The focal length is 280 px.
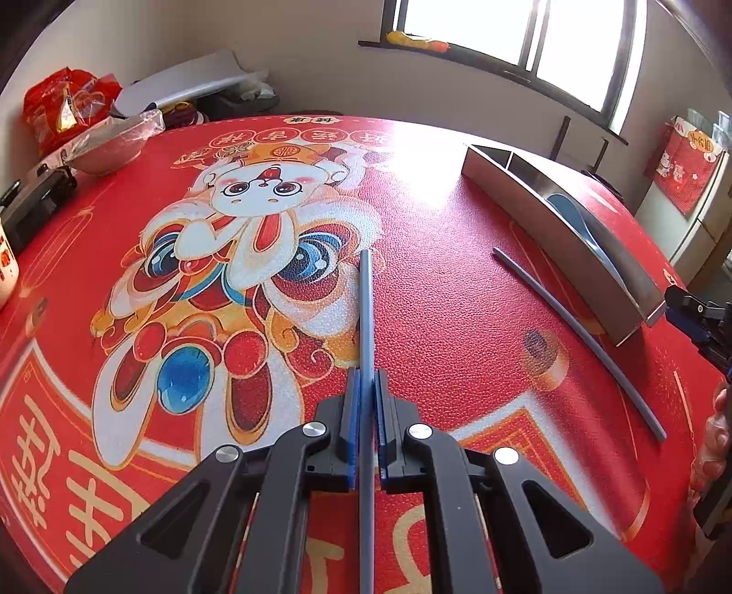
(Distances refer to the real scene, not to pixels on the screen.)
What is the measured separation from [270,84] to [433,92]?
0.689 metres

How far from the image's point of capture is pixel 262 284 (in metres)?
0.166

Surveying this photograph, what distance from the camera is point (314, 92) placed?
917 millimetres

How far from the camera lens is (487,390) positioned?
0.439 ft

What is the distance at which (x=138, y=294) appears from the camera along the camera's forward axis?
0.490 ft

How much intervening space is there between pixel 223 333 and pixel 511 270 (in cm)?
20.6

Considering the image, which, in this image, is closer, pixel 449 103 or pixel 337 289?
pixel 337 289

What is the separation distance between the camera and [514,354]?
15.0 cm

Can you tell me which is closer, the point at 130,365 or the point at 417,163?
the point at 130,365

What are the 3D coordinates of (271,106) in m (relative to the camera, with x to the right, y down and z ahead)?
(-0.335, -0.720, 0.800)

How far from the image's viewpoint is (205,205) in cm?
21.9

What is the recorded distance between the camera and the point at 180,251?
0.586 feet

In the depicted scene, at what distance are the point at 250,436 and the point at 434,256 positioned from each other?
0.540 feet

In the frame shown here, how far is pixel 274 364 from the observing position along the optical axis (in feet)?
0.438

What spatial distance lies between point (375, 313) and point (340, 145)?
0.909 feet

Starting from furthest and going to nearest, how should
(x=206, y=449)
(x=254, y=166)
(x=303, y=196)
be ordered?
(x=254, y=166) > (x=303, y=196) > (x=206, y=449)

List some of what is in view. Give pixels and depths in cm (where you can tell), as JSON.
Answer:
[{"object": "red snack bag", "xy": [60, 110]}, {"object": "plastic-covered bowl", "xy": [110, 146]}, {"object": "long metal tray", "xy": [540, 220], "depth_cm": 21.6}, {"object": "blue chopstick", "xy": [366, 311], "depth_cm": 15.6}]

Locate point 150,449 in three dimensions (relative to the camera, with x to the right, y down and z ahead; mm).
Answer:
(-103, 70, 93)
